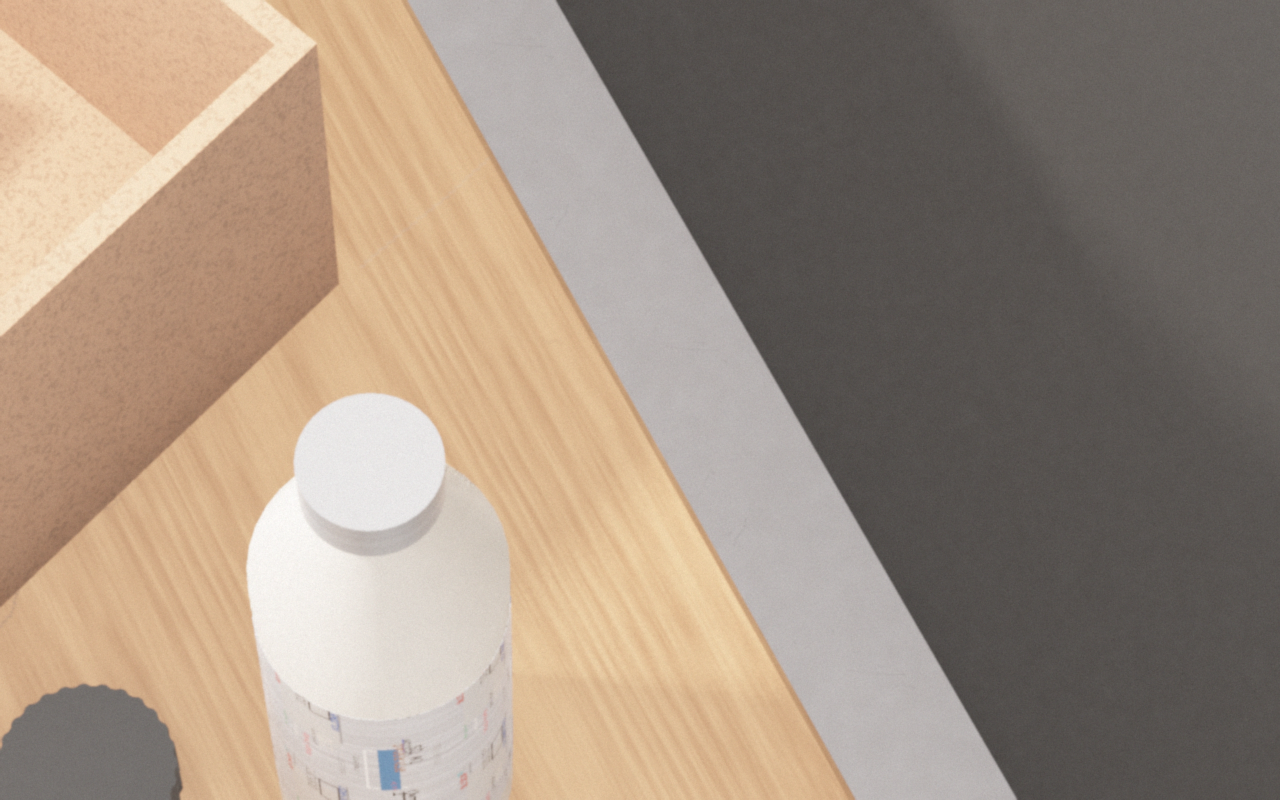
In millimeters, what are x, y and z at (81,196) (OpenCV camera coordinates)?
(-140, -51, 1078)

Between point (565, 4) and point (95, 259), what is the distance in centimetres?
90.3

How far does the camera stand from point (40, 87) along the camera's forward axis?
1091mm

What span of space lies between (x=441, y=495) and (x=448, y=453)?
192mm

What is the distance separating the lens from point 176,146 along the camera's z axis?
952mm

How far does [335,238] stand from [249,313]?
4.8 cm

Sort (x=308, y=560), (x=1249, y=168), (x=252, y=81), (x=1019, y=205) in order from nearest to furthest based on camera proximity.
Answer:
(x=308, y=560) → (x=252, y=81) → (x=1249, y=168) → (x=1019, y=205)

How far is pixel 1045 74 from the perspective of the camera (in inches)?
51.60

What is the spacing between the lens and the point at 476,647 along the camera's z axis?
2.949 ft

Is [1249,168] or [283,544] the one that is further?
[1249,168]

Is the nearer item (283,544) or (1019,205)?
(283,544)

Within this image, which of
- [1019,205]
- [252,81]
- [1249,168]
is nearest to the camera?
[252,81]

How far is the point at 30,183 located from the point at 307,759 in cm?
20.3

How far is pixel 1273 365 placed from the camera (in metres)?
1.24

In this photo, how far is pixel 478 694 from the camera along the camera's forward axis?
923 mm

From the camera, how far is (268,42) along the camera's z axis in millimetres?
965

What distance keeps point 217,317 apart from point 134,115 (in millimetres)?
74

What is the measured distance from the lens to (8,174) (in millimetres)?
1080

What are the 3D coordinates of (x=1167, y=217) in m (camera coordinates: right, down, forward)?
(0.155, -0.054, 1.265)

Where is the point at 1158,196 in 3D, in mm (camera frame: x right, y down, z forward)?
(152, -60, 1264)

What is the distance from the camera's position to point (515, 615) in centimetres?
103.6

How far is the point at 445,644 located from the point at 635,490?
0.17m
